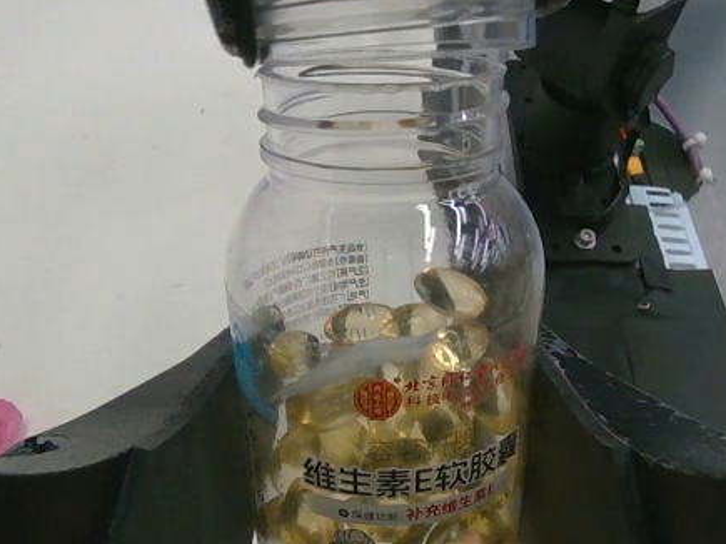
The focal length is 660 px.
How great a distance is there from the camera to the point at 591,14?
334 millimetres

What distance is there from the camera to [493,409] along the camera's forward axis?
3.89 inches

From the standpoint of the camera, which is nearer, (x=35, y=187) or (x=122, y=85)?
(x=35, y=187)

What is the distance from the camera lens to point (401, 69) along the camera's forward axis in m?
0.08

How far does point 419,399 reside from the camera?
0.307 feet

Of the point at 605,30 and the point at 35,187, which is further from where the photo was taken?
the point at 35,187

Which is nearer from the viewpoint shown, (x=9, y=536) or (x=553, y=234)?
(x=9, y=536)

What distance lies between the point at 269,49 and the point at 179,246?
32.5 cm

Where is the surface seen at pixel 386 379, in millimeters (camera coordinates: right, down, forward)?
(3, 15, 93)

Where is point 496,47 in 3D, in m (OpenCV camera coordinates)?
(0.017, -0.029, 0.083)

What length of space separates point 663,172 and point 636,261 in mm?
95

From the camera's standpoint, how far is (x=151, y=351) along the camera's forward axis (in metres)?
0.36

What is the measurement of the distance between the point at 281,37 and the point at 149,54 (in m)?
0.47

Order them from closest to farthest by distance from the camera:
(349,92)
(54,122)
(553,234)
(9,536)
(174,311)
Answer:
(9,536) → (349,92) → (174,311) → (553,234) → (54,122)

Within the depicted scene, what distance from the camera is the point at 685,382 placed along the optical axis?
0.35 metres

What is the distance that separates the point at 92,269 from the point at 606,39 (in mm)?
313

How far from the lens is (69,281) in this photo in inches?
14.97

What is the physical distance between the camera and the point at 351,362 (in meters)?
0.09

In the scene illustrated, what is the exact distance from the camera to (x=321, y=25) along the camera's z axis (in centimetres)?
8.1

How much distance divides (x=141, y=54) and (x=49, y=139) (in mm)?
105

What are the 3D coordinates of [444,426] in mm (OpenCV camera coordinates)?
(12, 22, 95)

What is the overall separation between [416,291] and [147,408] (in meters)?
0.04

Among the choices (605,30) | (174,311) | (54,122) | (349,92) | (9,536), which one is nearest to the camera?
(9,536)
